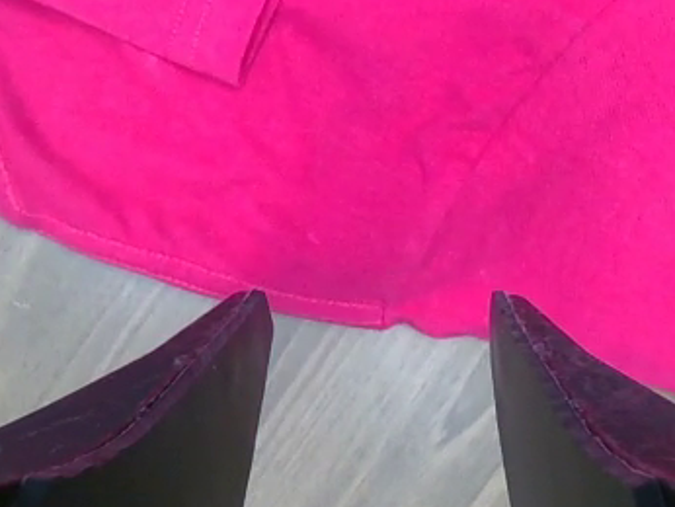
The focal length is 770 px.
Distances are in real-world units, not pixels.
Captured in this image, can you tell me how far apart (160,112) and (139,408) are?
0.540ft

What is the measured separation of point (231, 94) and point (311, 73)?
26 millimetres

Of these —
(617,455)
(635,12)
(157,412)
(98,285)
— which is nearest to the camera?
(617,455)

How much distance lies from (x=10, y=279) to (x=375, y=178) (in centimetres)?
12.5

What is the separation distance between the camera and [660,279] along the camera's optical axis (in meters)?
0.25

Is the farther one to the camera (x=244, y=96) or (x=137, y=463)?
(x=244, y=96)

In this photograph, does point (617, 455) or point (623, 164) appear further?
point (623, 164)

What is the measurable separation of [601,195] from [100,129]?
162 millimetres

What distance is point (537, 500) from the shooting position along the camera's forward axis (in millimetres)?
96

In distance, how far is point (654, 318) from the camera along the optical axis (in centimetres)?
25.4

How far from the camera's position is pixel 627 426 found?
0.08 metres

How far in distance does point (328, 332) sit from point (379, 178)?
0.06m

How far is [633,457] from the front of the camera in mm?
68

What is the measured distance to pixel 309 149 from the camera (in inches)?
9.58

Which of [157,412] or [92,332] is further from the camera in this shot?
[92,332]

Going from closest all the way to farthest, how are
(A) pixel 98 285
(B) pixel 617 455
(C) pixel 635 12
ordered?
(B) pixel 617 455 < (C) pixel 635 12 < (A) pixel 98 285

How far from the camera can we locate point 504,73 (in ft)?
0.77

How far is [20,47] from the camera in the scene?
0.775 feet

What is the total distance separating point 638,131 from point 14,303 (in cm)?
21.3

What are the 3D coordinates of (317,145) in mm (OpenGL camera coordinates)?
(-6, 34, -243)

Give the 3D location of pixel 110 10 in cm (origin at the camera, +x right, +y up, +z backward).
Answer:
(-6.7, 7.3, -23.1)

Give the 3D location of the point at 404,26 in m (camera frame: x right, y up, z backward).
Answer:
(0.021, 0.071, -0.233)

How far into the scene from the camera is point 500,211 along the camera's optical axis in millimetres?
247
